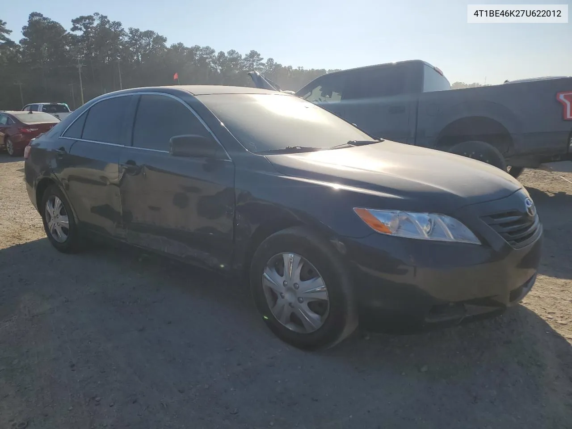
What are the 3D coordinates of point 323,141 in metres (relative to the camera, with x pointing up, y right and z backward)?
(0.56, 0.29, -3.57)

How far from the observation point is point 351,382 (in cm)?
252

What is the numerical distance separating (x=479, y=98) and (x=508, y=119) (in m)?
0.47

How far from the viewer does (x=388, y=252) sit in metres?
2.40

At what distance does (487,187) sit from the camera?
2.77m

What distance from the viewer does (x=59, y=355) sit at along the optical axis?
2.81 m

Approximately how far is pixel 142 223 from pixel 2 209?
458 cm

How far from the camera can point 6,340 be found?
118 inches

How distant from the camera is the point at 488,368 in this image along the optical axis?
260 cm

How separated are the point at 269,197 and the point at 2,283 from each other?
271 centimetres

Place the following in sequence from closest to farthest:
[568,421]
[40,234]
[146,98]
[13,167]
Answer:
[568,421], [146,98], [40,234], [13,167]

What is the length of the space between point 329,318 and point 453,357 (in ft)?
2.61

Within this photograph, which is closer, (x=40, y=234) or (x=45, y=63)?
(x=40, y=234)

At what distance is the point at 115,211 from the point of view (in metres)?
3.94

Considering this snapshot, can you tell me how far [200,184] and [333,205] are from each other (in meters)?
1.09

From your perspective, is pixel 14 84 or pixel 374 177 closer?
pixel 374 177

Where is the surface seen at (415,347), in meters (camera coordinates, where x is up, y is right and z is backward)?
(-0.82, 0.80, -2.84)

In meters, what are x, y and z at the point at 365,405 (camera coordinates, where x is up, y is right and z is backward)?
(-0.97, 0.40, -2.32)

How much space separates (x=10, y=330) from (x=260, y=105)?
8.04ft

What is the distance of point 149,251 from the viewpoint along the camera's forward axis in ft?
12.3

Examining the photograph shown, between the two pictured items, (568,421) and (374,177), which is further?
(374,177)

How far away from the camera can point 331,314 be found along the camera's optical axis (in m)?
2.59

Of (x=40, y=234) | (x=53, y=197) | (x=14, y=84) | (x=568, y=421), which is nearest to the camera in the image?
(x=568, y=421)
